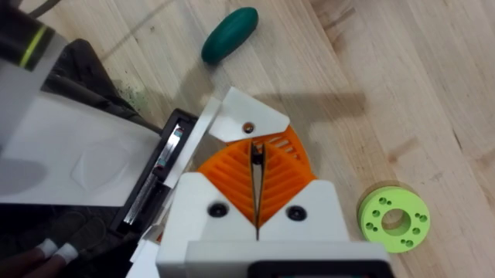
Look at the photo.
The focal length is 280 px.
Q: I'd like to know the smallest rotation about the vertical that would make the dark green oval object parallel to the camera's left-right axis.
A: about 43°
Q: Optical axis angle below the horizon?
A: about 82°
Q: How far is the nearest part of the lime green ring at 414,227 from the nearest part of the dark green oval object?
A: about 25 cm
